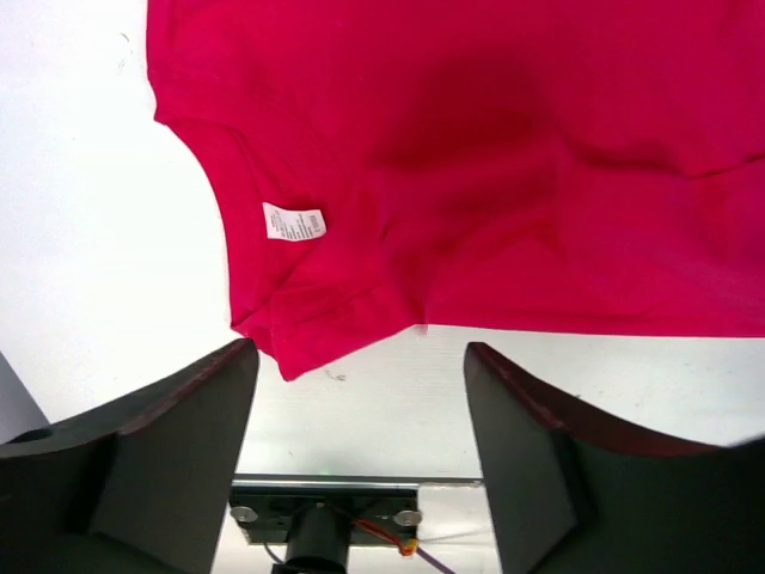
Prompt: Compared with the jaws, is the crimson cloth at (543, 164) on the left or the right? Answer in a sentence.
Response: I'd say right.

Prompt: camera to the crimson cloth at (543, 164) distance pls
A rough figure will do. Tell me briefly.
Response: Estimated at 27 centimeters.

Prompt: How far must I push the gripper forward so the fingertips line up with the white tag at (291, 226)? A rough figure will do. Answer in a sentence.
Response: It's 15 centimeters.

Prompt: Could you work out how far sideways the hand has to go to line up with the white tag at (291, 226)? A rough figure will do. Tell me briefly.
Response: Maybe 5 centimeters to the left.

